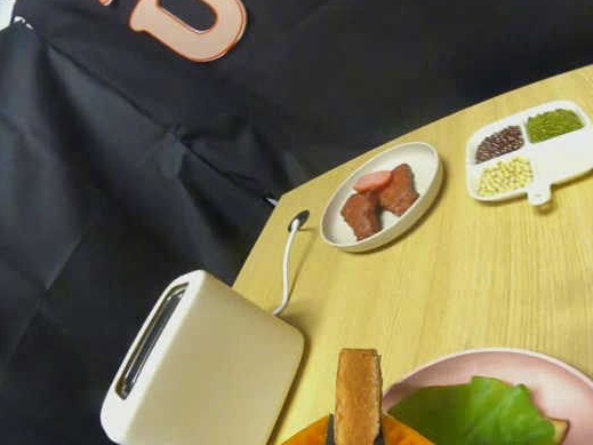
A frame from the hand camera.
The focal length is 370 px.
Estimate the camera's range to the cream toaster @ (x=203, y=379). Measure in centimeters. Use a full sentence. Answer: The camera is separated from the cream toaster @ (x=203, y=379) by 31.7 cm.
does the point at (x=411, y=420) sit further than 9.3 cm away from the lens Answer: Yep.
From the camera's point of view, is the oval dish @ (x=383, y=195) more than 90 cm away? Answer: Nope.
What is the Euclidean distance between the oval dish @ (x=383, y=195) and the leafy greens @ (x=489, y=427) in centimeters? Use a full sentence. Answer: Going straight from the oval dish @ (x=383, y=195) to the leafy greens @ (x=489, y=427) covers 38.1 cm.
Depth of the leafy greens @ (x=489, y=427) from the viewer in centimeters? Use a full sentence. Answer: The distance between the lens and the leafy greens @ (x=489, y=427) is 17.8 cm.
